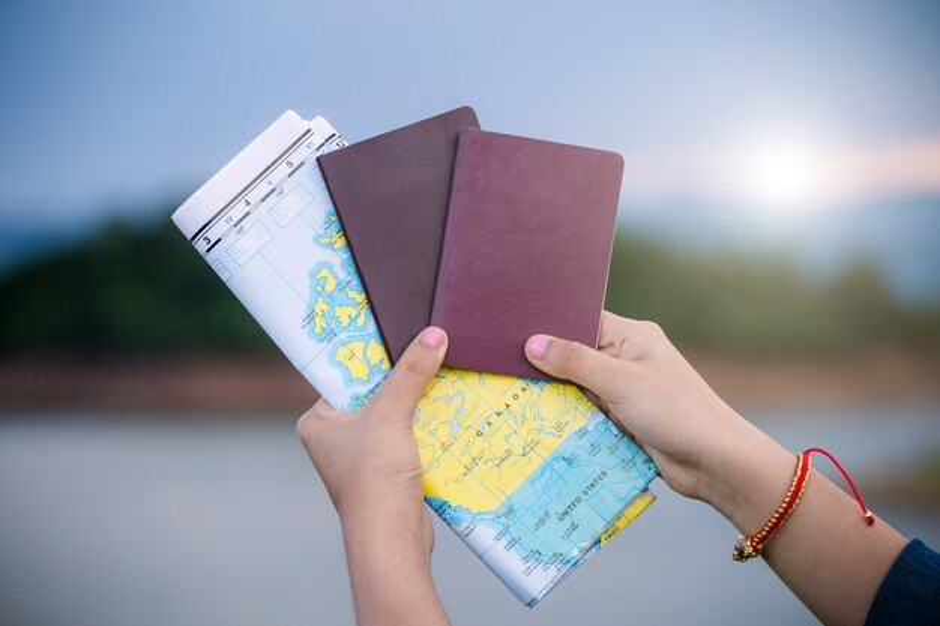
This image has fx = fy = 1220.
| the passport cover near <397, 215> span | 12.0 centimeters |
| real-world larger the folded map/the red string bracelet | the folded map |
